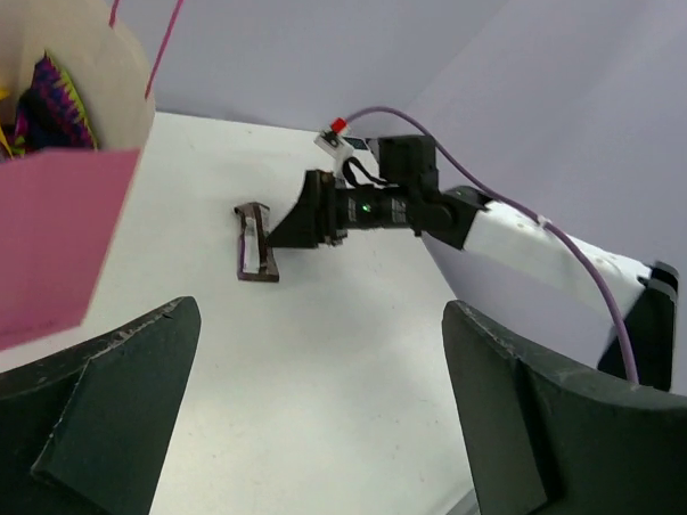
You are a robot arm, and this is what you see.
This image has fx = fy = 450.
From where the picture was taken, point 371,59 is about eighty-one centimetres away.
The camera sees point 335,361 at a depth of sixty-four centimetres.
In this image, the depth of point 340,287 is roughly seventy-two centimetres.
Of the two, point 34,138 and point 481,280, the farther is point 481,280.
